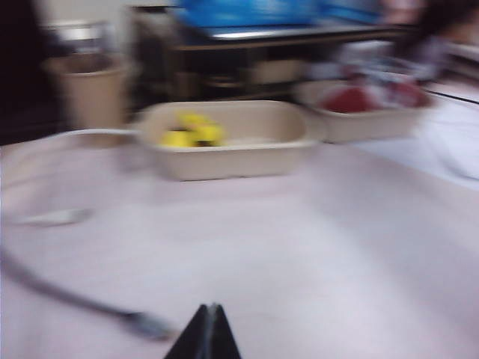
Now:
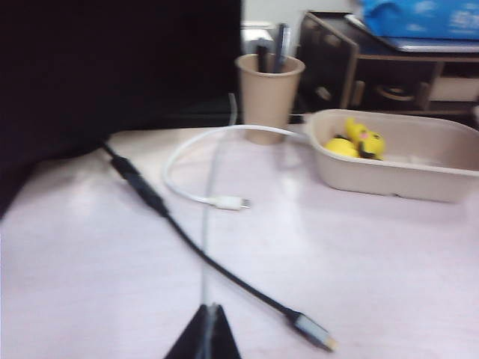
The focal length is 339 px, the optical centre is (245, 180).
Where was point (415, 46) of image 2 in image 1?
[228, 34]
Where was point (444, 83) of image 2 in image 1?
[267, 66]
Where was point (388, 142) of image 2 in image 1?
[223, 128]
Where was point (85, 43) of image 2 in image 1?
out of view
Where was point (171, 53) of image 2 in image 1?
out of view
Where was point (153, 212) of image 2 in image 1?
out of view
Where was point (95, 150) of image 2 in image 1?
out of view
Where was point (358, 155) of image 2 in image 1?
[196, 145]
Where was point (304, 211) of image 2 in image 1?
[146, 209]
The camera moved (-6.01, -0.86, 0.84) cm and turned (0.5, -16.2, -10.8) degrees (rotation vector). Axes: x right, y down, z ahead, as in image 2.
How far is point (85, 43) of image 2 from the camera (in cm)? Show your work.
In image 1: out of view, so can't triangulate
Depth by eye ≈ 27.1 cm
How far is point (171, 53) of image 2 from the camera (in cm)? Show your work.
In image 1: out of view, so can't triangulate
Depth by eye ≈ 33.2 cm
